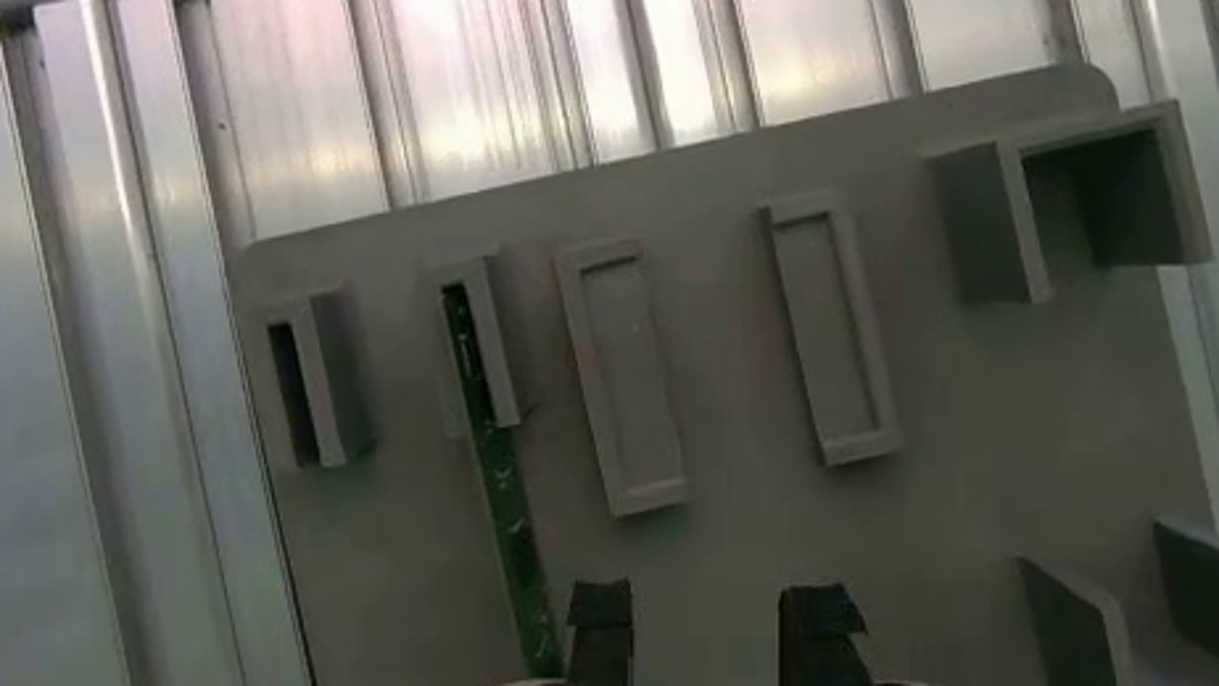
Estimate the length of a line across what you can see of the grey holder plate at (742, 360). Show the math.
True span: about 20.6 cm
Edges: (297, 590), (1184, 397)
Apparent span = sqrt((1184 - 297)^2 + (590 - 397)^2) = 908 px
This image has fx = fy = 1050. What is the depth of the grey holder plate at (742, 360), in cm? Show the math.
Distance from the camera = focal length * true span / apparent span = 1050 * 20.6 / 908 = 23.8 cm
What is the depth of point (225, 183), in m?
0.243
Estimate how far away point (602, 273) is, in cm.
22.6
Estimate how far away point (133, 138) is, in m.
0.242
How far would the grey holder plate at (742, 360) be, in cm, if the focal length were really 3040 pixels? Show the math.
Distance from the camera = focal length * true span / apparent span = 3040 * 20.6 / 908 = 69.0 cm
